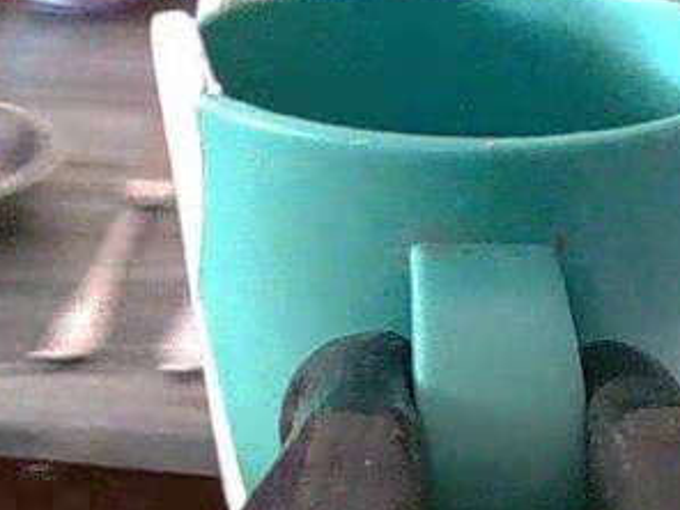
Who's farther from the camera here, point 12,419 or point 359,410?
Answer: point 12,419
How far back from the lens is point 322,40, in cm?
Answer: about 15.9 cm
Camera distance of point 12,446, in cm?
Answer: about 28.6 cm
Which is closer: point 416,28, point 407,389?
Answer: point 407,389
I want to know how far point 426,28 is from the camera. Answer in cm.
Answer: about 16.6 cm
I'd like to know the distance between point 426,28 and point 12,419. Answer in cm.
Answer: about 18.7 cm
